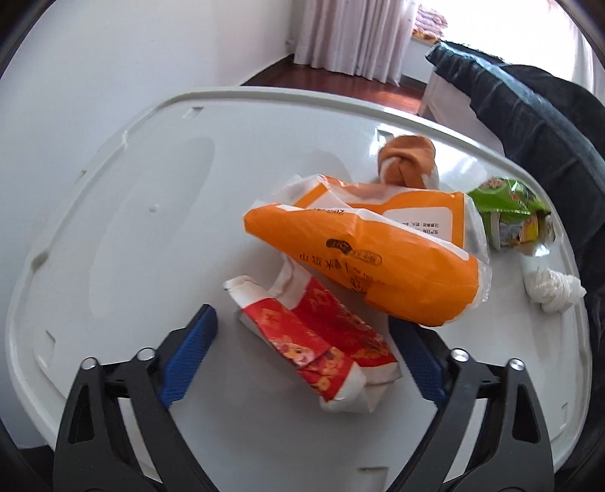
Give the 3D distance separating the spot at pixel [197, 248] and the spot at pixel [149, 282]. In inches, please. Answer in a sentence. The vector from the spot at pixel [197, 248] to the spot at pixel [149, 282] has a length of 1.5 inches.
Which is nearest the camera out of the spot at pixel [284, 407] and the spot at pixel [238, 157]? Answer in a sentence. Of the spot at pixel [238, 157] and the spot at pixel [284, 407], the one nearer the lens is the spot at pixel [284, 407].
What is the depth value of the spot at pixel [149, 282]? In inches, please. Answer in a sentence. Relative to the camera, the spot at pixel [149, 282] sits at a depth of 4.7 inches.
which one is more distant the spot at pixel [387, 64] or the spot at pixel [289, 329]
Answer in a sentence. In this photo, of the spot at pixel [387, 64] and the spot at pixel [289, 329], the more distant one is the spot at pixel [387, 64].
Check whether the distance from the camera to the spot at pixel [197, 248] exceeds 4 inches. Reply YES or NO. YES
